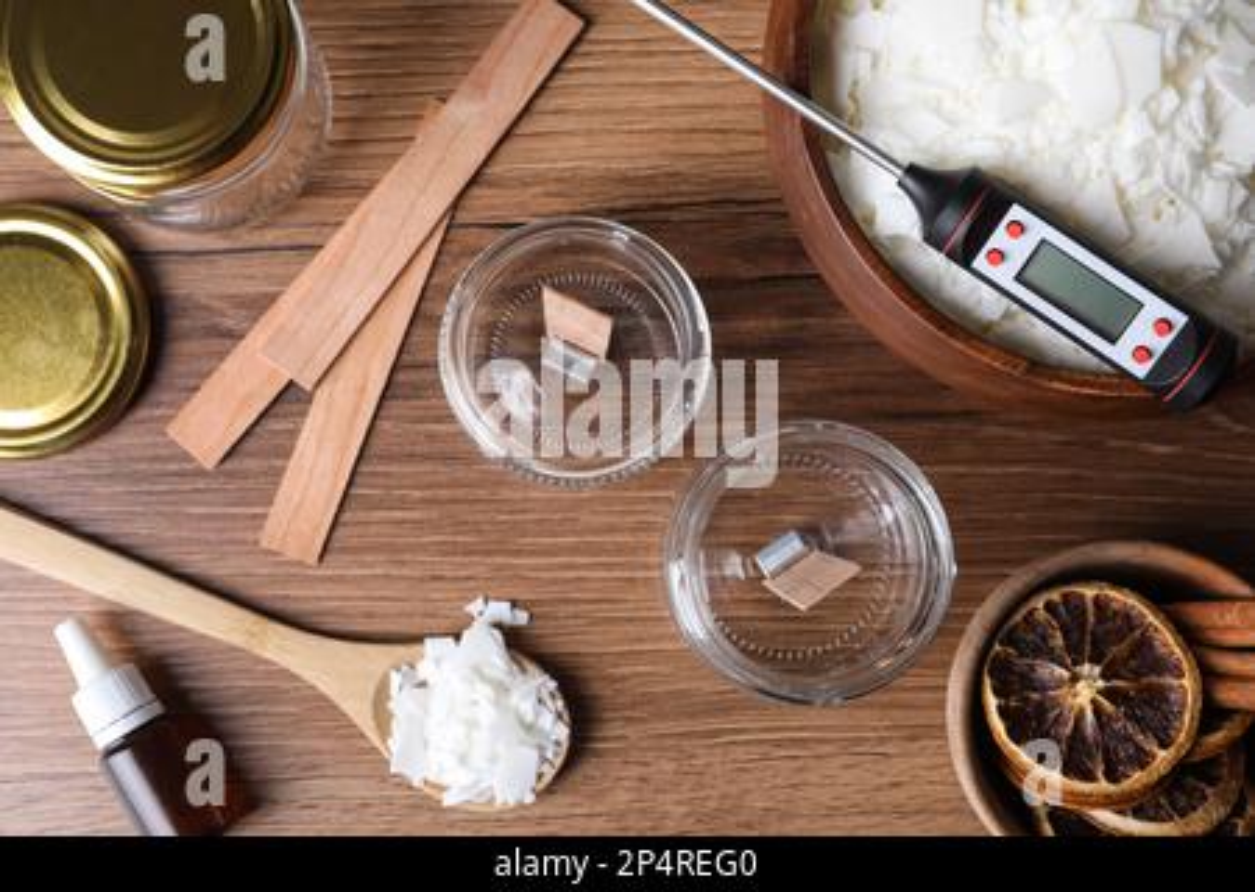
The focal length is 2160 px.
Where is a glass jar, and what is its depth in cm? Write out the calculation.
Location: (553, 402)
Opposite edges: (442, 335), (712, 372)
Apparent size = sqrt((712 - 442)^2 + (372 - 335)^2) = 273 px
Actual size: about 7.2 cm
Depth = focal length * actual size / apparent size = 2160 * 7.2 / 273 = 57.0 cm
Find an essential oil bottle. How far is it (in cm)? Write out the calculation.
Location: (149, 745)
Opposite edges: (57, 628), (216, 834)
Apparent size = sqrt((216 - 57)^2 + (834 - 628)^2) = 260 px
Actual size: about 6.6 cm
Depth = focal length * actual size / apparent size = 2160 * 6.6 / 260 = 54.8 cm
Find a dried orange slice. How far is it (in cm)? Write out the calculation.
Location: (1091, 695)
Opposite edges: (1052, 589), (1130, 804)
Apparent size = sqrt((1130 - 1052)^2 + (804 - 589)^2) = 229 px
Actual size: about 5.5 cm
Depth = focal length * actual size / apparent size = 2160 * 5.5 / 229 = 51.9 cm
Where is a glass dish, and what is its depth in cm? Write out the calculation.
Location: (838, 522)
Opposite edges: (670, 603), (946, 528)
Apparent size = sqrt((946 - 670)^2 + (603 - 528)^2) = 286 px
Actual size: about 7.5 cm
Depth = focal length * actual size / apparent size = 2160 * 7.5 / 286 = 56.6 cm
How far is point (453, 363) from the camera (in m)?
0.558
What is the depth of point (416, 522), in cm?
56.2
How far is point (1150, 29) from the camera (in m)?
0.491
